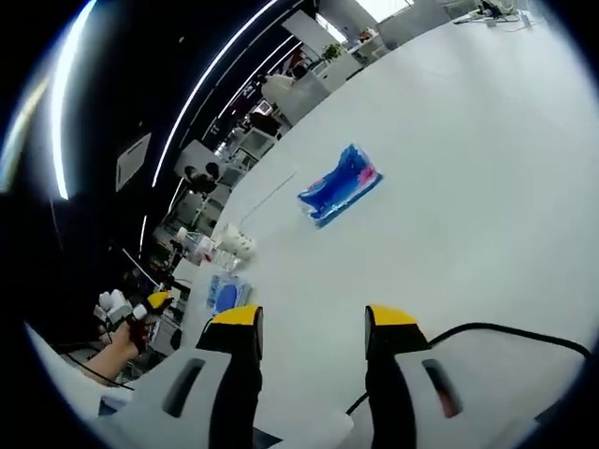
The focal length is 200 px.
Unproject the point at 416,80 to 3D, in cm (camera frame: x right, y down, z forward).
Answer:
(26.2, -33.4, 33.8)

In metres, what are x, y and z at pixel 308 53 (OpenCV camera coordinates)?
(-0.013, -4.790, 4.253)

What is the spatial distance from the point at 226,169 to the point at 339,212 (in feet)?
9.88

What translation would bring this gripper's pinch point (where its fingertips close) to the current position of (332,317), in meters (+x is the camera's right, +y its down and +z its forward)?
(0.015, 0.055, 0.071)

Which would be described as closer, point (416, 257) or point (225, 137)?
point (416, 257)

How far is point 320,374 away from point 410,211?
0.20m

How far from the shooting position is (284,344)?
8.69 inches

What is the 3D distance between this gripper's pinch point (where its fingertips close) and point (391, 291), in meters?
0.08

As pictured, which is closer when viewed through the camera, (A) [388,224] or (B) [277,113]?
(A) [388,224]

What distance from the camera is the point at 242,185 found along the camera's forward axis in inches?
44.19

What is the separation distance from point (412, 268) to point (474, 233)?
0.07m

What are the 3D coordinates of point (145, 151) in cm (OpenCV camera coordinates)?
(-308.9, -127.5, 260.9)

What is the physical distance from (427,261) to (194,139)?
6.49m

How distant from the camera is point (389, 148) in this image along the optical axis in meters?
0.29

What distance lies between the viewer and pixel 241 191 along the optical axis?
3.407ft

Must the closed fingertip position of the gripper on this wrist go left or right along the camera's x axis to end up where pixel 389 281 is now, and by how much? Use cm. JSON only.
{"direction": "right", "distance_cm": 6.8}

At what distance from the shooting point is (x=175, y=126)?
349.4 centimetres

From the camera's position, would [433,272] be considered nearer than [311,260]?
Yes

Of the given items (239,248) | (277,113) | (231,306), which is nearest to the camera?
(231,306)

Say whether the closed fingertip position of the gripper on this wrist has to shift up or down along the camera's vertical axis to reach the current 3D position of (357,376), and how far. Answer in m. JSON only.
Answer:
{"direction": "down", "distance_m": 0.091}

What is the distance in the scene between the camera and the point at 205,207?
13.993ft

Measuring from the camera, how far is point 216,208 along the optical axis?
4209 millimetres

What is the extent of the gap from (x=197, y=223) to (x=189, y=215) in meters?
0.50

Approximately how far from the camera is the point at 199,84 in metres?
3.09

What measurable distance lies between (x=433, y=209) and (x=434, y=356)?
166 millimetres

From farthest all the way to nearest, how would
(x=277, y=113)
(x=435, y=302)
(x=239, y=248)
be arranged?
(x=277, y=113)
(x=239, y=248)
(x=435, y=302)

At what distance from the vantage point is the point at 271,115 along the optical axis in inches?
118.08
